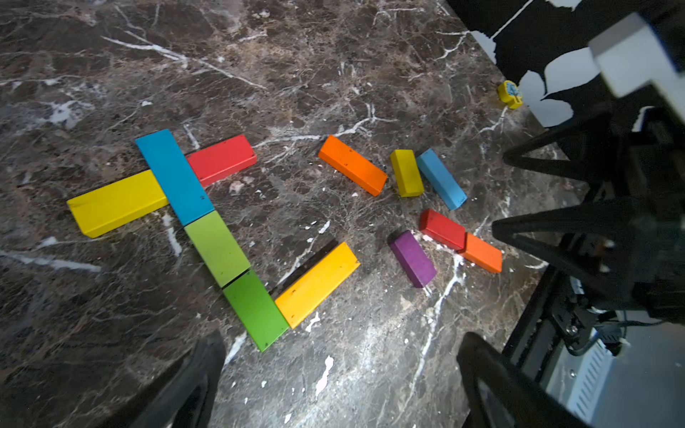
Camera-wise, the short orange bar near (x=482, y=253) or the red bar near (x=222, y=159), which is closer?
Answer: the red bar
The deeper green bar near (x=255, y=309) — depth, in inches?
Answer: roughly 8.3 inches
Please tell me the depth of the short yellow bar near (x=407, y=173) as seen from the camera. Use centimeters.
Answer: roughly 32.2 centimeters
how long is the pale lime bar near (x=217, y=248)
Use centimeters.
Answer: roughly 6.0 centimeters
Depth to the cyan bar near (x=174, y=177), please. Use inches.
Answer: roughly 8.7 inches
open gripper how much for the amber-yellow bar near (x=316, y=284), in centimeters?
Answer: roughly 3.1 centimeters
